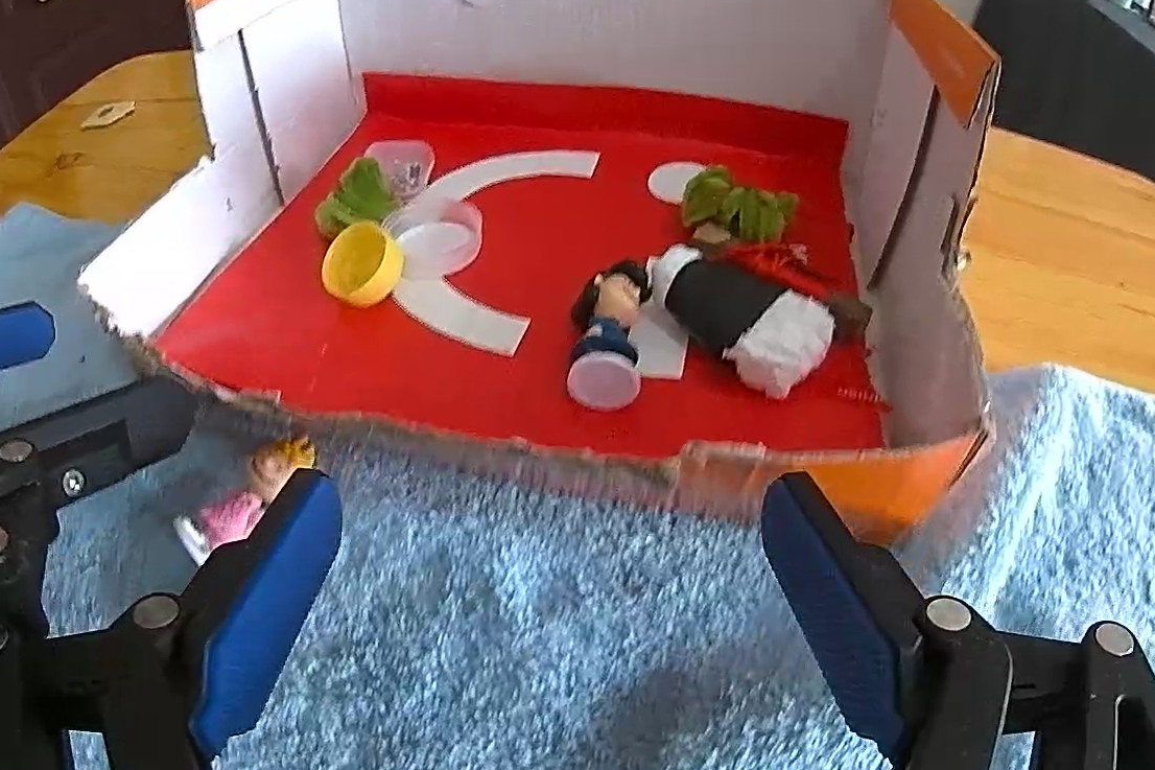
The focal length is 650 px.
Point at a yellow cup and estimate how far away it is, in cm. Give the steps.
Pixel: (363, 261)
Edges: (333, 295), (391, 237)
Apparent size = sqrt((391 - 333)^2 + (295 - 237)^2) = 82 px
Real size ≈ 3.0 cm
Distance from the camera = focal length * real size / apparent size = 650 * 3.0 / 82 = 23.8 cm
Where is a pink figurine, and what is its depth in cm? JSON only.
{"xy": [225, 520], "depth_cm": 16.0}
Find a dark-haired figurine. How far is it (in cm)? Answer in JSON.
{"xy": [602, 379], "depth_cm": 18.7}
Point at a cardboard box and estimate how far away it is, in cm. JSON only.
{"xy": [775, 35], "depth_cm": 26.4}
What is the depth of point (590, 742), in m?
0.128
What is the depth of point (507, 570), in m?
0.162
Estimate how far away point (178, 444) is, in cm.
12.7
